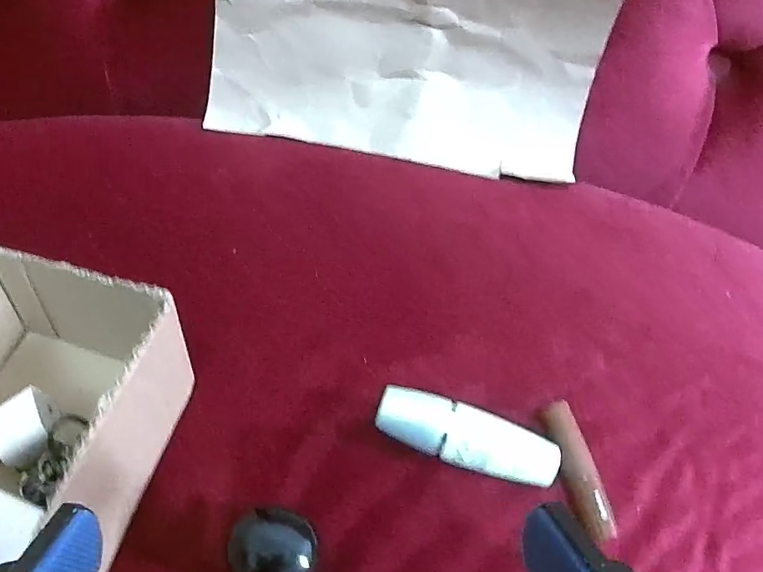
Does the white tube at pixel column 466, row 437 have a width larger than 1 cm? Reply YES or NO.
YES.
Which object, the white tube at pixel column 466, row 437 or the cardboard box at pixel column 16, row 320, has more distance to the camera?
The cardboard box.
Estimate the camera's range to the brown stick.
21.7 cm.
